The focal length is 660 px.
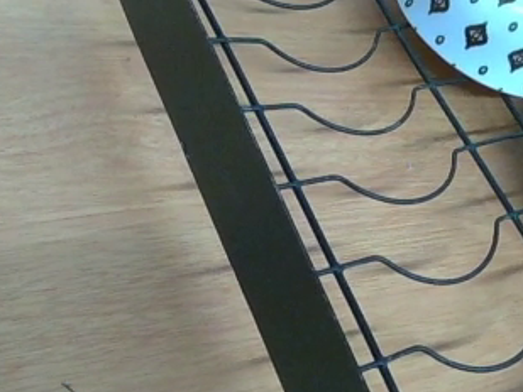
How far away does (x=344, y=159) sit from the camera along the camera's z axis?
0.288m

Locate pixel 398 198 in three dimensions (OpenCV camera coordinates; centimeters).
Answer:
(6.0, 0.1, 28.5)

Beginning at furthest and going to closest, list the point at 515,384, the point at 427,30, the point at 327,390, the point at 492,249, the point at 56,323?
the point at 427,30 > the point at 492,249 > the point at 515,384 > the point at 56,323 > the point at 327,390

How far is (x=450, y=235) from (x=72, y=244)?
0.155 metres

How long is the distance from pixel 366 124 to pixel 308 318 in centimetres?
14.4

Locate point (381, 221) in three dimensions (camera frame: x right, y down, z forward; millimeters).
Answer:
(51, 11, 276)

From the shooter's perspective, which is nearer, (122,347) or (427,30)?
(122,347)

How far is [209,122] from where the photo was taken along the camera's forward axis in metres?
0.215

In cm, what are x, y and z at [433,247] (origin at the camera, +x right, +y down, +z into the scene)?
(7.4, 2.2, 27.7)

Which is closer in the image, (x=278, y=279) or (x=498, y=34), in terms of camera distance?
(x=278, y=279)

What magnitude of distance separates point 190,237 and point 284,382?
0.070m

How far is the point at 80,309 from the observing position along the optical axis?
0.224 metres

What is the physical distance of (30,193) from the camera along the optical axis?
241 millimetres

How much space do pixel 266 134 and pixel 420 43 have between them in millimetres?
118

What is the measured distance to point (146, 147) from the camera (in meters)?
0.263

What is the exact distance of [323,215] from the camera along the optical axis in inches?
10.63

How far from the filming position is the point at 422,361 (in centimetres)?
24.8

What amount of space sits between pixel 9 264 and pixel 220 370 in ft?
0.254

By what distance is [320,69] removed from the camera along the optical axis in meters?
0.308

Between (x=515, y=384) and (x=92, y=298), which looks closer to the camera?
(x=92, y=298)

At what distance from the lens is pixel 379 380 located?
0.238 metres

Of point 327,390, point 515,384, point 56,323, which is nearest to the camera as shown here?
point 327,390

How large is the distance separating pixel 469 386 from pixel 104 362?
135mm
